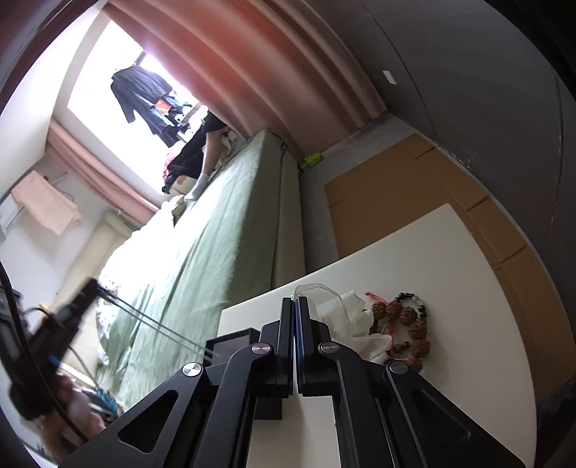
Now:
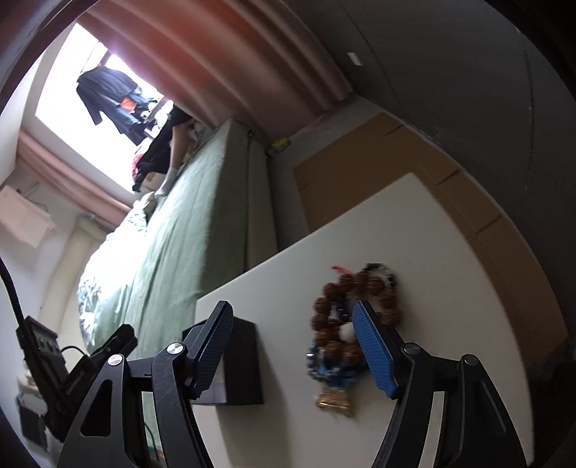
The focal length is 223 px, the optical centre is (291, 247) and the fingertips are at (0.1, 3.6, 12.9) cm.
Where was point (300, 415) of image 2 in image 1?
[317, 434]
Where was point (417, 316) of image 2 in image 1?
[444, 348]
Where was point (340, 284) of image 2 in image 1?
[372, 311]
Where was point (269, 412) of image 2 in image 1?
[286, 428]
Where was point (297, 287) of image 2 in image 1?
[329, 309]
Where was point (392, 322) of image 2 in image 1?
[420, 352]
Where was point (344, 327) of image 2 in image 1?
[373, 354]
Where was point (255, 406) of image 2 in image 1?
[274, 422]
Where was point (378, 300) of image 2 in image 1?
[408, 330]
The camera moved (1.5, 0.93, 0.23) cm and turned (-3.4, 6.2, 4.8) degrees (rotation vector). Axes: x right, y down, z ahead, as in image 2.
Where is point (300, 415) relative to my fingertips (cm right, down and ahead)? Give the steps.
Match in image 1: (317, 434)
Lens distortion: too large to triangulate
Estimated depth ≈ 18.4 cm
Right of the camera ≈ 0.9 cm
Down from the camera ≈ 17.7 cm
From the fingertips = (right, down, depth) - fingertips = (0.9, 17.7, 18.4) - (0.1, 3.6, 12.9) = (0.8, 14.1, 5.5) cm
Would closing now pinch that exact spot? no
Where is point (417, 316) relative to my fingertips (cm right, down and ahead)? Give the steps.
Match in image 1: (444, 348)
Lens distortion: too large to triangulate
Estimated depth ≈ 16.8 cm
Right of the camera ≈ 11.2 cm
Down from the camera ≈ 6.1 cm
From the fingertips = (right, down, depth) - fingertips = (11.2, 6.1, 16.8) - (0.1, 3.6, 12.9) = (11.1, 2.5, 3.9) cm
Would closing now pinch that exact spot? no
